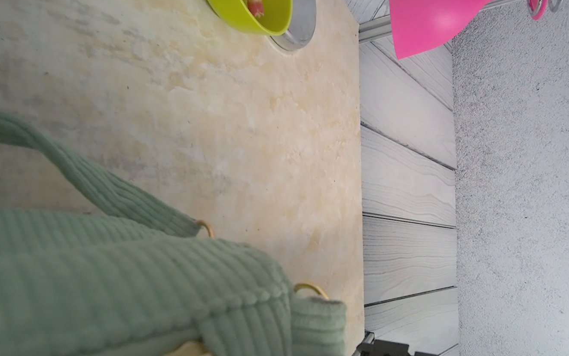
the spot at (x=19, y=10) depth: 18.7 centimeters
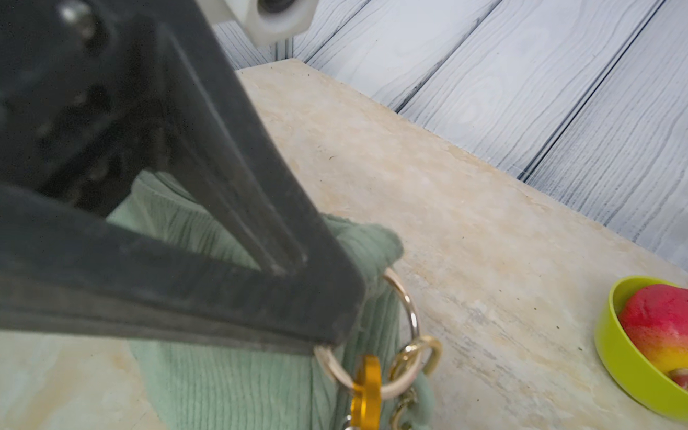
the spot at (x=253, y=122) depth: 6.8 centimeters
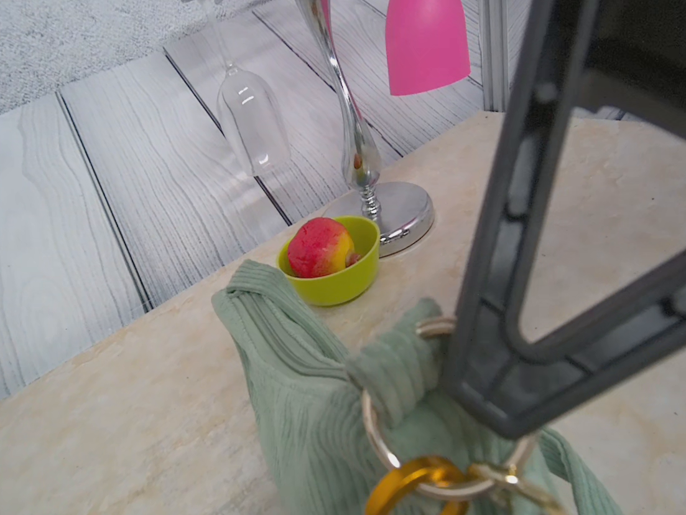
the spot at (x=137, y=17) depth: 49.5 centimeters
